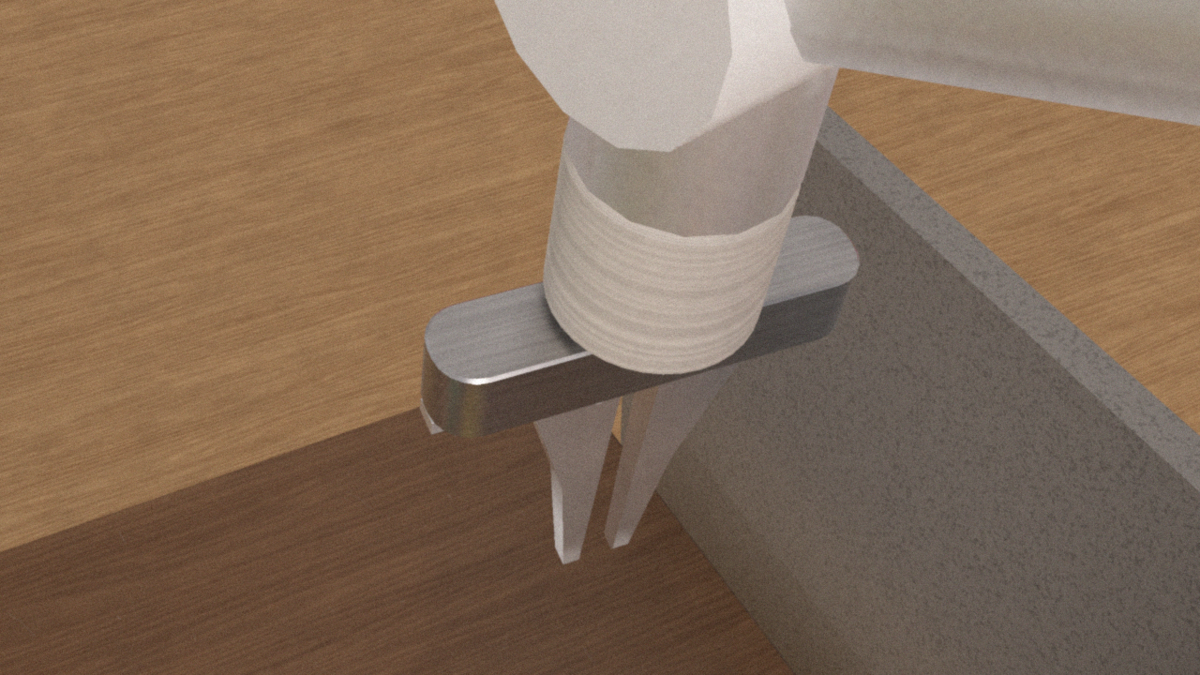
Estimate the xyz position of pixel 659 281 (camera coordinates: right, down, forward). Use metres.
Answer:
(0.014, -0.013, 0.392)

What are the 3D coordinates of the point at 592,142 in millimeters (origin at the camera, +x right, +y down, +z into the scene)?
(-2, -44, 373)

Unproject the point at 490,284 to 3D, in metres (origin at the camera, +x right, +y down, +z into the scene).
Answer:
(-0.158, -0.077, 2.398)

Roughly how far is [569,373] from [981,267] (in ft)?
0.972

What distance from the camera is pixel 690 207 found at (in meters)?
0.371

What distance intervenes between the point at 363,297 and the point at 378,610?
156.8cm

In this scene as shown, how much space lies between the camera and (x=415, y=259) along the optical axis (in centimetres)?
243.8

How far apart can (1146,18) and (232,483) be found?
0.717 metres

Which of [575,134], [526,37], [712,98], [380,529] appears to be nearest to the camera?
[712,98]

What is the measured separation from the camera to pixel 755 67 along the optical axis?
1.019ft

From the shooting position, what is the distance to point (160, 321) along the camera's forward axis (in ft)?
7.631

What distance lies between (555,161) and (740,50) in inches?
92.06

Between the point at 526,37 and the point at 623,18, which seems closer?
the point at 623,18

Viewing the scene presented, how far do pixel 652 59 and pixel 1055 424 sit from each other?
14.82 inches

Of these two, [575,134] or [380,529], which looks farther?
[380,529]

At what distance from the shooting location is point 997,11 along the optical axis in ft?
0.881

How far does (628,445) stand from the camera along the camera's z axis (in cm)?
50.3

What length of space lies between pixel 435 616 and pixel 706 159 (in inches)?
20.27

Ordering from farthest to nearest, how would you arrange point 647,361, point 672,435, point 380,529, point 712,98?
1. point 380,529
2. point 672,435
3. point 647,361
4. point 712,98

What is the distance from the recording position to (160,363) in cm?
226.1

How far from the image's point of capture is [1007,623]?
0.721 m

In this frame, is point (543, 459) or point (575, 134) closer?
point (575, 134)

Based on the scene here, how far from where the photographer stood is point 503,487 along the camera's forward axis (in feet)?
2.942
